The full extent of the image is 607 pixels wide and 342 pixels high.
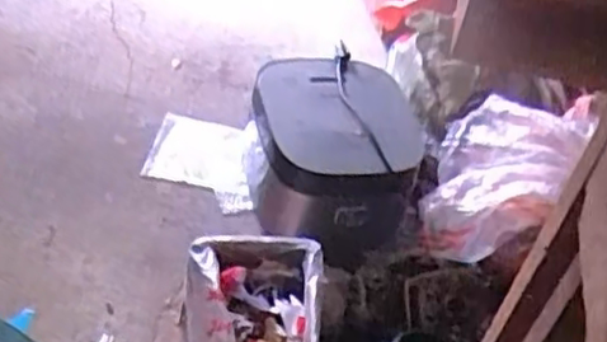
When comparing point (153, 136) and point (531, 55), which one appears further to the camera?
point (153, 136)

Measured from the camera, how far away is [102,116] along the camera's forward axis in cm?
148.3

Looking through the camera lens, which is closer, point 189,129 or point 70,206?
point 70,206

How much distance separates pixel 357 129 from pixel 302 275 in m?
0.26

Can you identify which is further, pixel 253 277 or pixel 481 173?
pixel 481 173

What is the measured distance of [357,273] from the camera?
1279 mm

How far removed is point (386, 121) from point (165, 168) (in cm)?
39.7

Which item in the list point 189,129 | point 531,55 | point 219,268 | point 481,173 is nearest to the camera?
point 531,55

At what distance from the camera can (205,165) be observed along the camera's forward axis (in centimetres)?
144.1

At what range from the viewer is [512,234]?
118.8 centimetres

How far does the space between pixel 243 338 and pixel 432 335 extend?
0.30 meters

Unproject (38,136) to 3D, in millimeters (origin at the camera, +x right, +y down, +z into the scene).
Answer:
(-480, -62, 1443)

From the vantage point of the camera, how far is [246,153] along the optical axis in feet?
4.89

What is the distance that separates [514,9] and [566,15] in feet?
0.22

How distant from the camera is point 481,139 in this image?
49.68 inches

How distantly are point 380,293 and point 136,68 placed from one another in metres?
0.69

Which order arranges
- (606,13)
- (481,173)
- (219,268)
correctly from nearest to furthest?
(606,13)
(219,268)
(481,173)

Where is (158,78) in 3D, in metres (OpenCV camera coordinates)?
(-0.291, -0.186, 1.606)

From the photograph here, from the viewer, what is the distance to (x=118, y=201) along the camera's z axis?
138.0 cm

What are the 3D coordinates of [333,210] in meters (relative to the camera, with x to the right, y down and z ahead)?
(0.046, 0.061, 1.246)

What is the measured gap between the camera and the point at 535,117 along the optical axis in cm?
126.7

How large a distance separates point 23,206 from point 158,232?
0.754 ft

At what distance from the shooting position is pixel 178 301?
4.032ft
